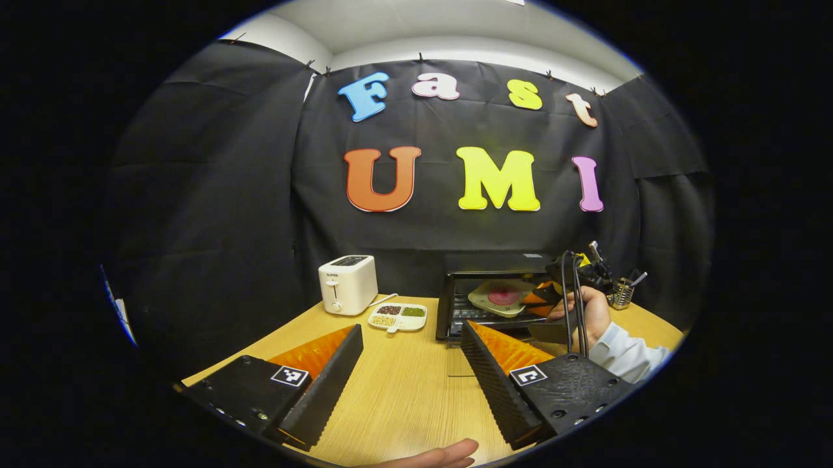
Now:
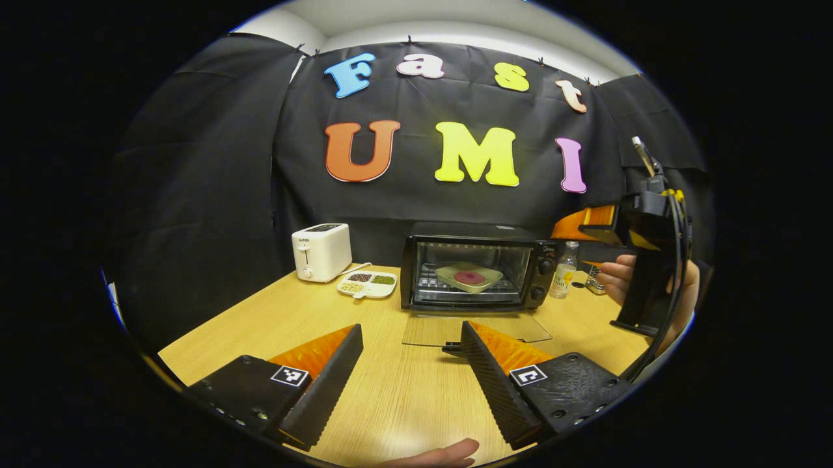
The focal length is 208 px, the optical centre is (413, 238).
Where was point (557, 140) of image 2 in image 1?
[573, 159]
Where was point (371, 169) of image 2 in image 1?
[394, 199]
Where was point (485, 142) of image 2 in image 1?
[506, 167]
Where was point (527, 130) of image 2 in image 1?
[544, 151]
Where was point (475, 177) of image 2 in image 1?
[498, 203]
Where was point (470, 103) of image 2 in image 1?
[488, 125]
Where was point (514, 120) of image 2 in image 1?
[531, 141]
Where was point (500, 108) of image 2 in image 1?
[516, 129]
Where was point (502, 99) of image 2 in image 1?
[517, 119]
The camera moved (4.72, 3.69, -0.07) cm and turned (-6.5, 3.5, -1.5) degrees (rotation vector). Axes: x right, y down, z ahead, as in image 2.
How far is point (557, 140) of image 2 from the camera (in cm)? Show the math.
Same point in image 1: (573, 159)
Lens distortion: too large to triangulate
Depth ≈ 64.2 cm
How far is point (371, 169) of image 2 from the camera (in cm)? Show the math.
Same point in image 1: (394, 199)
Lens distortion: too large to triangulate
Depth ≈ 72.8 cm
